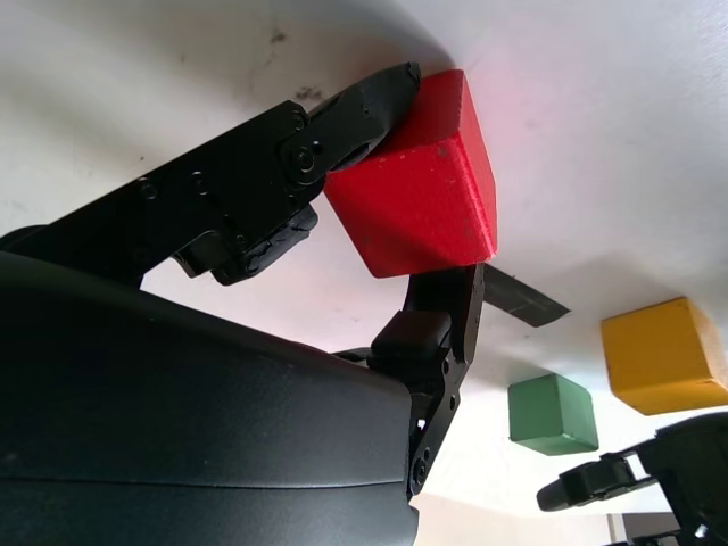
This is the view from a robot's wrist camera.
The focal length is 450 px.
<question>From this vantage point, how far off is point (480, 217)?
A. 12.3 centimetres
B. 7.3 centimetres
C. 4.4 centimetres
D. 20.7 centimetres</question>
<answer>A.</answer>
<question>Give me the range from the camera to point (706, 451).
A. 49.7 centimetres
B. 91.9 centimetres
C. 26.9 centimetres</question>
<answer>C.</answer>
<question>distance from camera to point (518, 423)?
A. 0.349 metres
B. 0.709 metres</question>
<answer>A.</answer>
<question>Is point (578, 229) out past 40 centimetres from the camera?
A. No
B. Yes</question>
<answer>A.</answer>
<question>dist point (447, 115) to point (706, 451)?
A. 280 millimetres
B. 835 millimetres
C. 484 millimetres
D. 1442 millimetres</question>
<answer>A.</answer>
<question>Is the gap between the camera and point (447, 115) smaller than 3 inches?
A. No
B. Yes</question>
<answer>A.</answer>
